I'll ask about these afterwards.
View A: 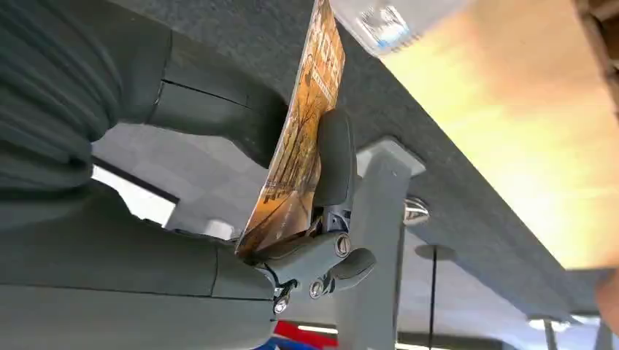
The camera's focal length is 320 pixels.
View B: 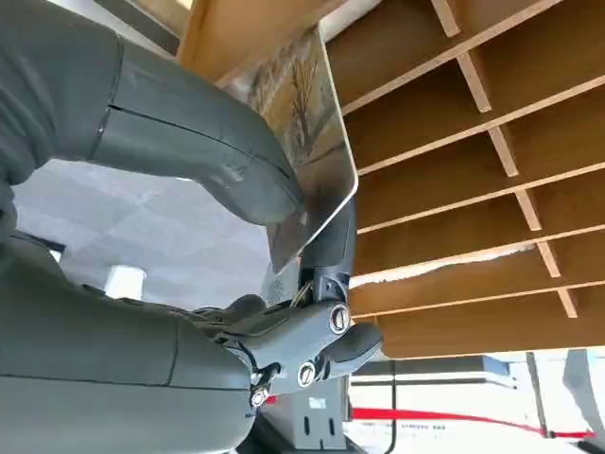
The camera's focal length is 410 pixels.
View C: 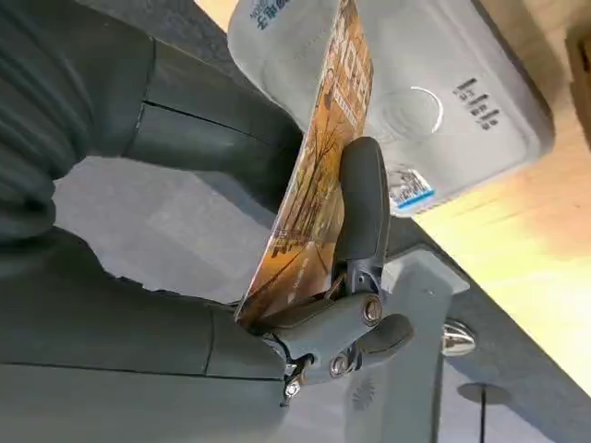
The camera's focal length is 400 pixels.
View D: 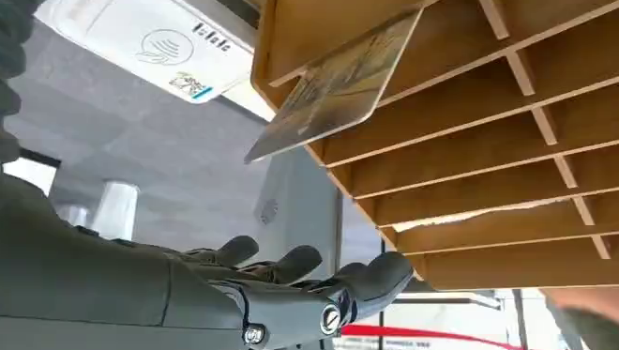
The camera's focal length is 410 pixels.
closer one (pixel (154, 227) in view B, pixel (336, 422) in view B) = pixel (336, 422) in view B
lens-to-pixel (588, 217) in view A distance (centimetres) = 34.6
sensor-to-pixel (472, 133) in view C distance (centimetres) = 16.1
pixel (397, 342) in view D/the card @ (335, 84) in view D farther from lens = pixel (397, 342) in view D
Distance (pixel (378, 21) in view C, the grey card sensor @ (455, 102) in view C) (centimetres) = 4.4
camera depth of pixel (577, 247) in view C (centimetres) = 22.2
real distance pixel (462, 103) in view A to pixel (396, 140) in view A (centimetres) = 118.0
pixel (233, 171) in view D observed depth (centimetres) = 243.7
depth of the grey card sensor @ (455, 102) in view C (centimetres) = 15.4
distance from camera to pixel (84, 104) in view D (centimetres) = 182.3
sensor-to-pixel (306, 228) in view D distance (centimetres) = 138.5
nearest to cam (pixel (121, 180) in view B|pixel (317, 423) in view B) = pixel (317, 423) in view B
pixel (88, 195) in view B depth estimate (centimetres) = 192.6
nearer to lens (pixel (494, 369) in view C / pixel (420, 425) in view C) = pixel (420, 425) in view C
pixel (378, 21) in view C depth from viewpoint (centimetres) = 13.9
